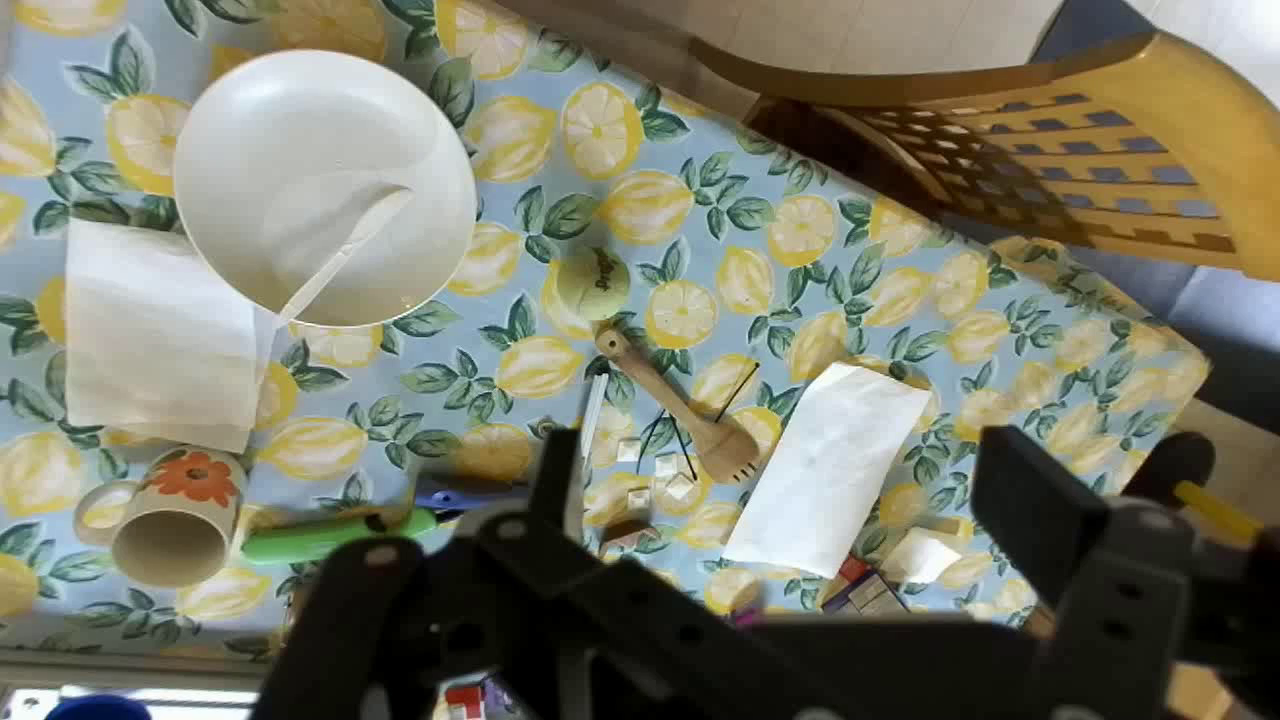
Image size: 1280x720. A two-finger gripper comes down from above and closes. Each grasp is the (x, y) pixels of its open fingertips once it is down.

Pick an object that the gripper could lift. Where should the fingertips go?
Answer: [[555, 308], [632, 257]]

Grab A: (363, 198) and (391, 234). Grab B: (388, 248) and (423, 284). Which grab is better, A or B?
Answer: A

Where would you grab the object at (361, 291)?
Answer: [[356, 199], [391, 239]]

